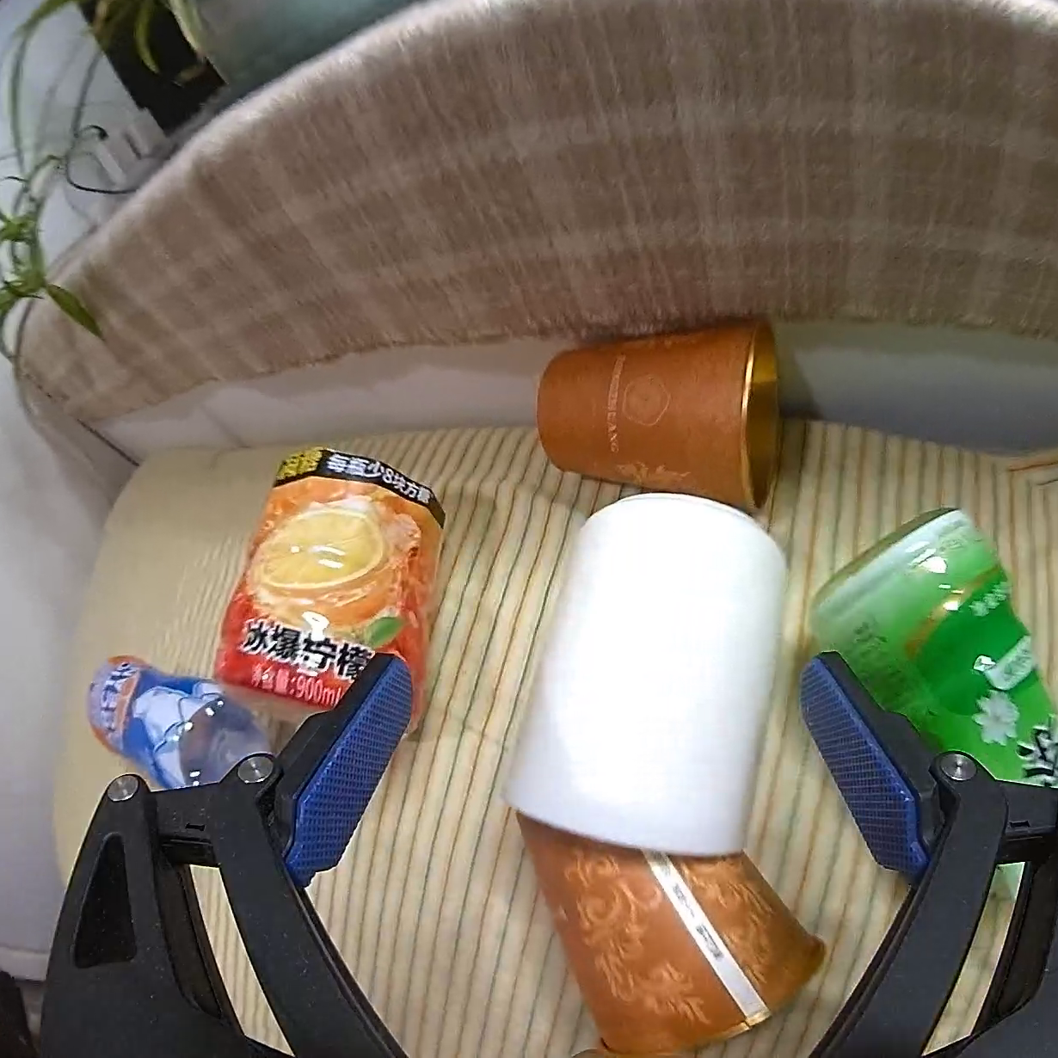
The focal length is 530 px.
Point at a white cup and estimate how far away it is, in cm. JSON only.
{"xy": [643, 729], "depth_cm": 10.8}
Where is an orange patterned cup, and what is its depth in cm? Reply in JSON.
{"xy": [658, 411], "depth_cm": 17.3}
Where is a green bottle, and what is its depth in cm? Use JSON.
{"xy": [920, 617], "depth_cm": 11.4}
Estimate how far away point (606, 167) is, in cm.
13.8
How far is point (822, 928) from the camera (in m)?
0.12
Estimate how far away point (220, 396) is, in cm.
27.9
